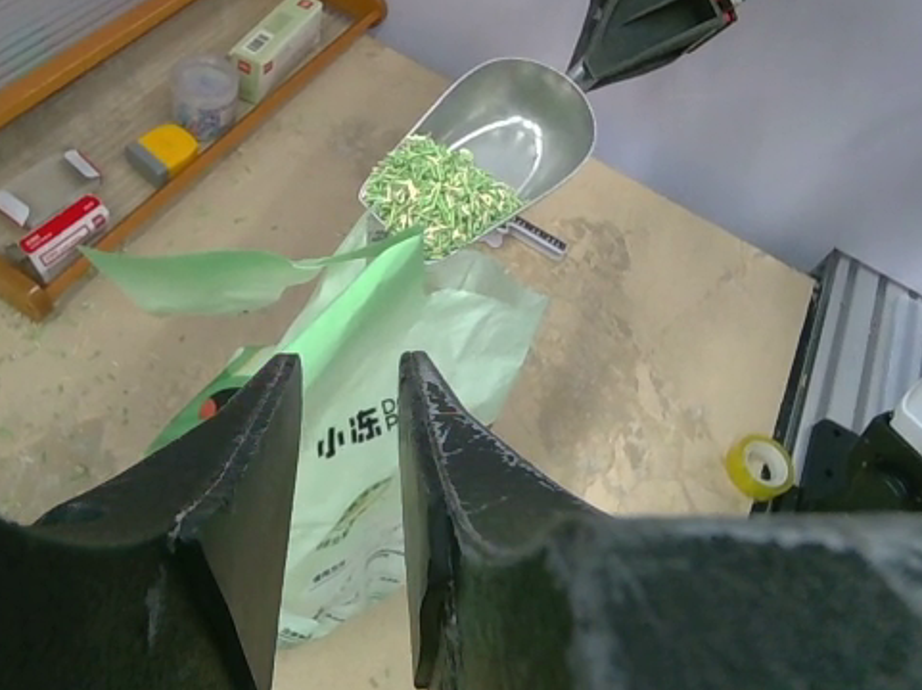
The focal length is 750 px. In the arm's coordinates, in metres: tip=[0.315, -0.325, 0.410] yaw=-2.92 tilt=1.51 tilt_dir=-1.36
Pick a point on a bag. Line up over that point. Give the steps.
Bag: at (384, 303)
Going straight down, the gripper lands at: (275, 682)
Gap right in the image ~ 0.023 m
Gap up in the image ~ 0.088 m
Image right, in the arm's axes = (cos(yaw), sin(yaw)) = (cos(-2.92), sin(-2.92)) = (-0.976, -0.220)
Image up, in the arm's axes = (-sin(yaw), cos(yaw)) = (0.220, -0.976)
Move = gap right * image right + gap up * image up = 0.023 * (-0.976, -0.220) + 0.088 * (0.220, -0.976) = (-0.003, -0.091) m
Goal = tip + move = (0.315, -0.325) + (-0.003, -0.091) = (0.312, -0.416) m
Length of the move = sqrt((-0.003)**2 + (-0.091)**2) = 0.091 m
Lined up before moving (within 0.02 m)? 0.091 >= 0.02, so no
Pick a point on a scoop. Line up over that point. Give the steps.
Scoop: at (524, 119)
Going straight down, the gripper lands at: (275, 682)
Gap right in the image ~ 0.109 m
Gap up in the image ~ 0.248 m
Image right, in the arm's axes = (cos(yaw), sin(yaw)) = (cos(-2.92), sin(-2.92)) = (-0.976, -0.220)
Image up, in the arm's axes = (-sin(yaw), cos(yaw)) = (0.220, -0.976)
Move = gap right * image right + gap up * image up = 0.109 * (-0.976, -0.220) + 0.248 * (0.220, -0.976) = (-0.052, -0.266) m
Goal = tip + move = (0.315, -0.325) + (-0.052, -0.266) = (0.263, -0.591) m
Length of the move = sqrt((-0.052)**2 + (-0.266)**2) = 0.271 m
Lined up before moving (within 0.02 m)? 0.271 >= 0.02, so no
